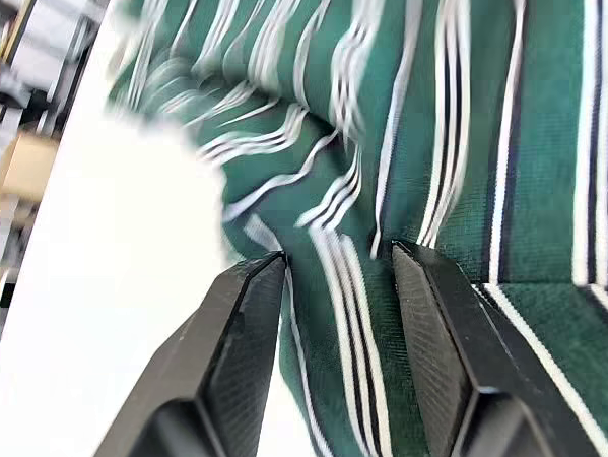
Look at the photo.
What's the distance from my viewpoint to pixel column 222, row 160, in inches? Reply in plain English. The photo places pixel column 222, row 160 at a depth of 5.7 inches.
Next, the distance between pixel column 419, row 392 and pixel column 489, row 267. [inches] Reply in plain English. The Euclidean distance from pixel column 419, row 392 to pixel column 489, row 267 measures 1.4 inches.
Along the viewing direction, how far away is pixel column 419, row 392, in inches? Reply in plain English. Along the camera's viewing axis, pixel column 419, row 392 is 2.7 inches out.
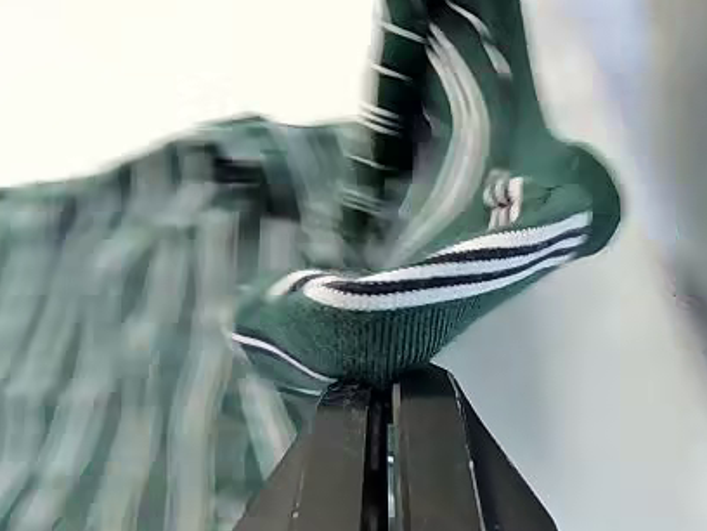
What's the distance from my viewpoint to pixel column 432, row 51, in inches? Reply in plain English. The photo places pixel column 432, row 51 at a depth of 5.8 inches.
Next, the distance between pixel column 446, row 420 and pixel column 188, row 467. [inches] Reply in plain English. The Euclidean distance from pixel column 446, row 420 to pixel column 188, row 467 measures 6.6 inches.
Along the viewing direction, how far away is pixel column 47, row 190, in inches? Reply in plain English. Along the camera's viewing axis, pixel column 47, row 190 is 14.5 inches out.
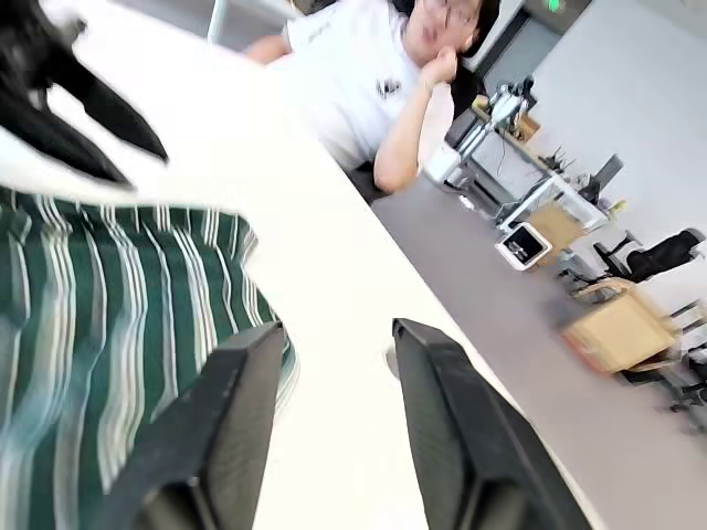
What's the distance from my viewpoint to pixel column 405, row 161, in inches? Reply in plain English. The photo places pixel column 405, row 161 at a depth of 32.7 inches.
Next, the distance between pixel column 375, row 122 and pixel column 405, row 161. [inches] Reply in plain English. The Euclidean distance from pixel column 375, row 122 to pixel column 405, row 161 measures 5.9 inches.
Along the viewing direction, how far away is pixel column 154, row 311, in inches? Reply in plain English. Along the camera's viewing axis, pixel column 154, row 311 is 8.7 inches out.
